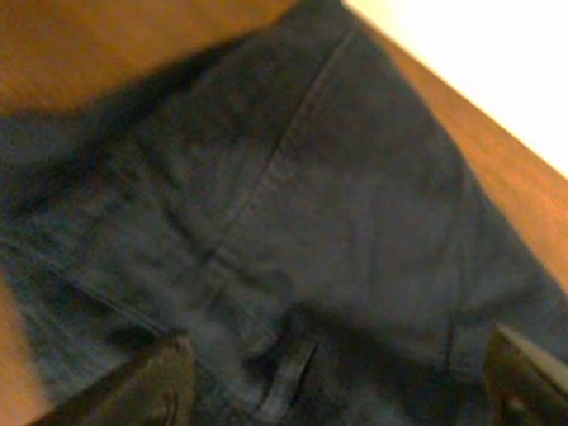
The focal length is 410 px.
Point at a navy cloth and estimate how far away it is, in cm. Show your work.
Position in the image: (249, 207)
Endpoints: (37, 359), (474, 178)
Size in pixels = √((474 - 37)² + (359 - 178)²) = 473 px
Physical size ≈ 28.2 cm
Depth = focal length × physical size / size in pixels = 410 × 28.2 / 473 = 24.4 cm
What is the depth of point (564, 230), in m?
0.29
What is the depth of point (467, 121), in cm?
30.9
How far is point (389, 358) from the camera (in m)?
0.24
